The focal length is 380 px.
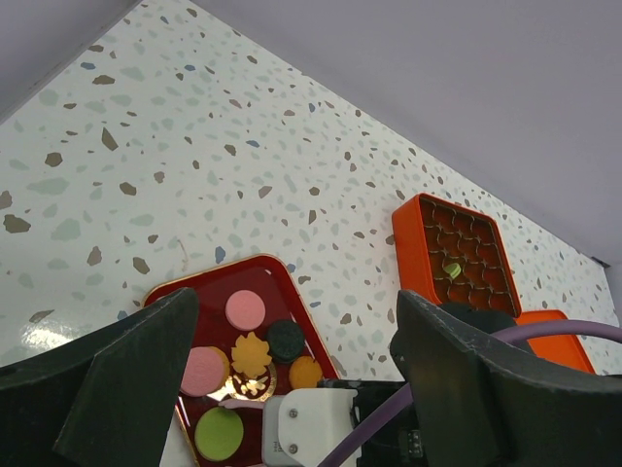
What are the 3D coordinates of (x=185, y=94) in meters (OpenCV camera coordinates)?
(-0.181, -0.194, 0.516)

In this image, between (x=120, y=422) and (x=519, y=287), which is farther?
(x=519, y=287)

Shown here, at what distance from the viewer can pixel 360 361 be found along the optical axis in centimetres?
46.1

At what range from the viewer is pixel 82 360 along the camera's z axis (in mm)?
79

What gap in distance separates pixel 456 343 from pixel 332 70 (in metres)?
0.678

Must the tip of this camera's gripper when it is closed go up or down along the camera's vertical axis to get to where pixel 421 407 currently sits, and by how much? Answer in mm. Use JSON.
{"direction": "down", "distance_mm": 28}

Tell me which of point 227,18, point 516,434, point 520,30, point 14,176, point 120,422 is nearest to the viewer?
point 516,434

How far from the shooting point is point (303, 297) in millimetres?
464

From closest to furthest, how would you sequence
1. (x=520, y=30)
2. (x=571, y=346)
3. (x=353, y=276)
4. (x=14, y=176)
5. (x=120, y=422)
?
(x=120, y=422), (x=14, y=176), (x=353, y=276), (x=520, y=30), (x=571, y=346)

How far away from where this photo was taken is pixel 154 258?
15.58 inches

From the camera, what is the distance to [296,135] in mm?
589

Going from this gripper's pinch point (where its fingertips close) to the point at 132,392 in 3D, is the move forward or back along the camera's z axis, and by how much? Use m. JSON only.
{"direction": "back", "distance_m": 0.053}

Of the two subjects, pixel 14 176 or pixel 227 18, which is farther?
pixel 227 18

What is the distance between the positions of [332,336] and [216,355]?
0.490 ft

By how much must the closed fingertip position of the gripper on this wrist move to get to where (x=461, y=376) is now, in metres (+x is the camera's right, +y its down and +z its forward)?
(0.041, 0.007, -0.064)

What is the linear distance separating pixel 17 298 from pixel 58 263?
0.141 ft

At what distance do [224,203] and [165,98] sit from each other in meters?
0.167

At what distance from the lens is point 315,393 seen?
0.787 ft

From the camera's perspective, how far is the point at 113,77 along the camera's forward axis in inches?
18.57

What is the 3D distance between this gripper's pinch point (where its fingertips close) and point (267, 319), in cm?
28.9

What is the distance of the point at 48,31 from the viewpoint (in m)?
0.438

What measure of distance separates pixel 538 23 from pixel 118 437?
70.2 cm

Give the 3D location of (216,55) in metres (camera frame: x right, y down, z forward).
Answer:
(-0.156, -0.279, 0.582)

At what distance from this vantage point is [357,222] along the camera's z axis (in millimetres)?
567

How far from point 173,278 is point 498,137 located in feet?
2.109

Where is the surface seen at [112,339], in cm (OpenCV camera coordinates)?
(-5.0, 2.5, 9.2)

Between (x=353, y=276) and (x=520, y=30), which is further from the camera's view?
(x=520, y=30)
